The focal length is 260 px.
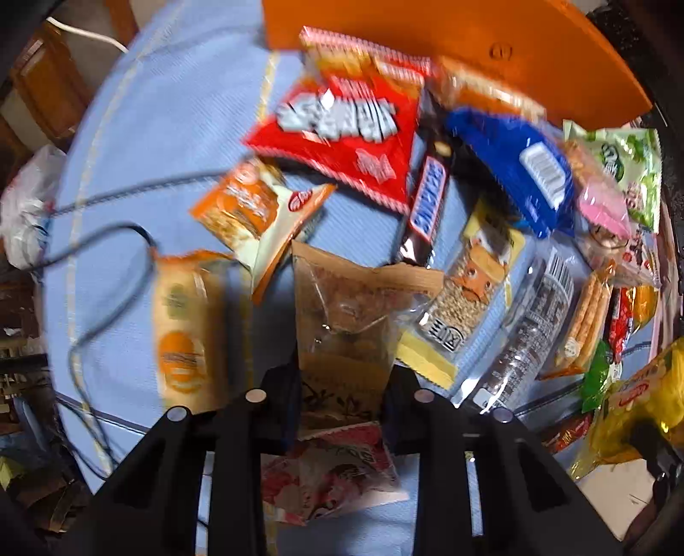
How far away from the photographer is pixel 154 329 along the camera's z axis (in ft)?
0.345

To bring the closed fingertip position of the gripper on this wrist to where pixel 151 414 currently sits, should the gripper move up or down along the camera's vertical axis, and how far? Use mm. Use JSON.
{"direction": "down", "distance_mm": 49}

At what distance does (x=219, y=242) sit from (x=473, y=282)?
138 millimetres

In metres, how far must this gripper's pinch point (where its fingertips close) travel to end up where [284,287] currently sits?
0.042

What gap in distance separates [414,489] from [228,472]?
0.479 feet

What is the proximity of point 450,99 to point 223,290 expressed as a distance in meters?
0.171

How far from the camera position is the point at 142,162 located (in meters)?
0.128

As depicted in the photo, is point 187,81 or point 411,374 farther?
point 187,81

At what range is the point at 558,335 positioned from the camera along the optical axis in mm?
120

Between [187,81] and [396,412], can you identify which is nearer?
[396,412]

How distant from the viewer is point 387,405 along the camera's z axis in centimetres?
8.1

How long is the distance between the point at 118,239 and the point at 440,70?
23.5 centimetres

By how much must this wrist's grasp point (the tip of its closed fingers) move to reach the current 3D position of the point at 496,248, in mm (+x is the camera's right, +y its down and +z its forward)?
(91, -54, 1)

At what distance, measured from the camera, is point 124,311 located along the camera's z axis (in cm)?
12.3

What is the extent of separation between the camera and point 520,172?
9.3cm

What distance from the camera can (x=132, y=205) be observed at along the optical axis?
0.126 m

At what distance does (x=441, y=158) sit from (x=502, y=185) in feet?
0.129

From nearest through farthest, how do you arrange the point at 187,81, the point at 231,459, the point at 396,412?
the point at 231,459 < the point at 396,412 < the point at 187,81

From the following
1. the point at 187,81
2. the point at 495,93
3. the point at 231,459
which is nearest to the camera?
the point at 231,459

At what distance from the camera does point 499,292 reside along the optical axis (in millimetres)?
139

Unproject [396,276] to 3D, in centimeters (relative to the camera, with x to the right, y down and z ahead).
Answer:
(1.9, -0.2, 8.8)

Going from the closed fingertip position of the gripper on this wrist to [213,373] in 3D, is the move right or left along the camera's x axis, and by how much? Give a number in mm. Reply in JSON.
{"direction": "left", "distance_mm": 60}

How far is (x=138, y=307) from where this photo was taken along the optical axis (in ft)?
0.406

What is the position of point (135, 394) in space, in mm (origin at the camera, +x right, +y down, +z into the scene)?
(-131, 73, 119)

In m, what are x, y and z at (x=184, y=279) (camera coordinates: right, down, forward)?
(-0.072, -0.001, 0.107)

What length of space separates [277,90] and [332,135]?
0.072m

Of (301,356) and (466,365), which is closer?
(301,356)
